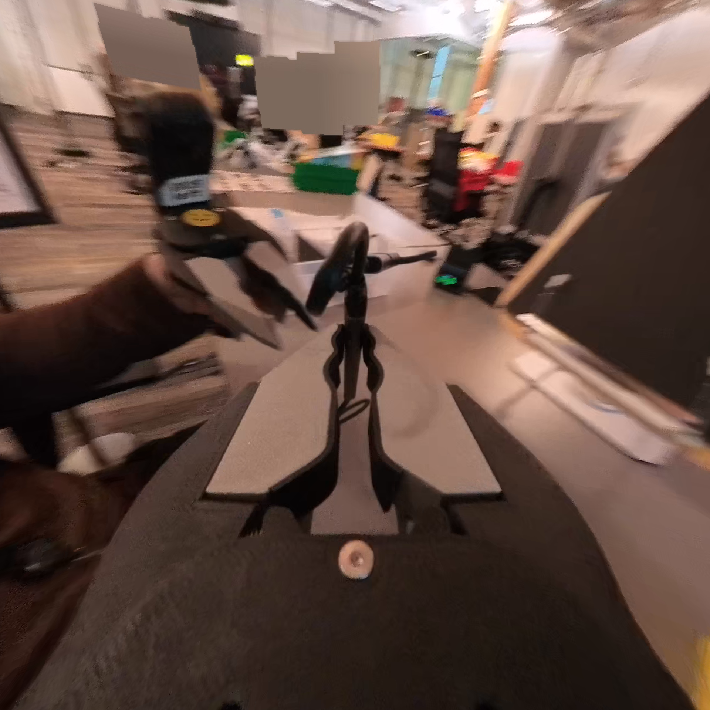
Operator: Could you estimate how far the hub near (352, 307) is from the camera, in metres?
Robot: About 0.123 metres from the camera.
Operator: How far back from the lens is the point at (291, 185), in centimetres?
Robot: The camera is 130.7 centimetres from the point at (291, 185).
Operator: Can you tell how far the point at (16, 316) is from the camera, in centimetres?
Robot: 32.7 centimetres or so.
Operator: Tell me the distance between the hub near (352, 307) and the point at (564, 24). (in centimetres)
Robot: About 755.0 centimetres apart.
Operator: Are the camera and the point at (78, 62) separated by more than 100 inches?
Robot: Yep.
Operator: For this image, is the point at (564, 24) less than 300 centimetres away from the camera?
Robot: Nope.
